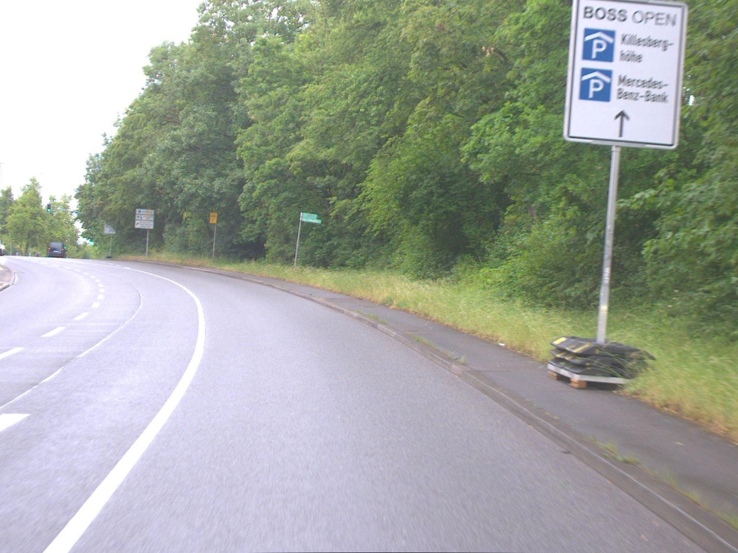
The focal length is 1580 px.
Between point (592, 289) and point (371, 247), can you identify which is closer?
point (592, 289)

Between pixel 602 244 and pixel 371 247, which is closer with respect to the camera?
pixel 602 244

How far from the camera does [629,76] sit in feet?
56.6

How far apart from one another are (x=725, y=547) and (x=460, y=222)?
4246cm

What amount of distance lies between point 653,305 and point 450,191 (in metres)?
18.4

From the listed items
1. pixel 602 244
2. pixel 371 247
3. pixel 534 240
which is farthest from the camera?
pixel 371 247

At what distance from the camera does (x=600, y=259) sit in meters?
30.8

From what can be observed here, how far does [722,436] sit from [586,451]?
5.08ft

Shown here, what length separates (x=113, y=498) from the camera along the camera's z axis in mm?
9764

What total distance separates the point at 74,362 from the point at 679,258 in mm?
10223

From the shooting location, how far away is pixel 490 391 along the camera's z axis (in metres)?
17.3

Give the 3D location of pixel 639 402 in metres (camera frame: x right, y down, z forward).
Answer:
(2.63, 1.22, 15.36)

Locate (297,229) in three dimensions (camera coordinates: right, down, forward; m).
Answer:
(-3.48, -2.26, 77.03)

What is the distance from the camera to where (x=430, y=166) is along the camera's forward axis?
4693 cm

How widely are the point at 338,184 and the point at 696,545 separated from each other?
2526 inches

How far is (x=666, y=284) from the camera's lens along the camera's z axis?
86.4 feet

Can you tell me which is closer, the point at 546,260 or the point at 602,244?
the point at 602,244

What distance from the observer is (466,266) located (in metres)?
49.0

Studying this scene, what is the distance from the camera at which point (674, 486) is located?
31.8ft

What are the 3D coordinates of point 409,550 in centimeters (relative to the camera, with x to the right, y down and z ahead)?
(21, 139, 810)

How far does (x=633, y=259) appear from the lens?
28.6m

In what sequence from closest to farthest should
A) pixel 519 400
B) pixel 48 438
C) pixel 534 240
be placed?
1. pixel 48 438
2. pixel 519 400
3. pixel 534 240

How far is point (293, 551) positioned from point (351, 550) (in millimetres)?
305
